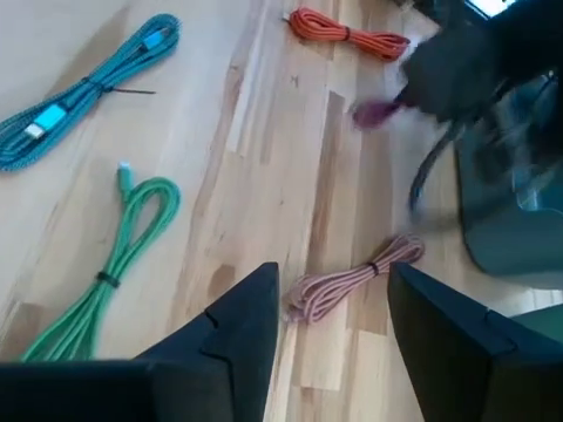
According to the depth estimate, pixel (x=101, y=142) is 265 mm from the camera.
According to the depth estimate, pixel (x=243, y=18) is 362 mm from the camera.
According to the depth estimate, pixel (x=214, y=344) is 62 mm from the camera.
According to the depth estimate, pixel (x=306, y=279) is 300 mm from the camera.
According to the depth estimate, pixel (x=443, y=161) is 433 mm from the camera.
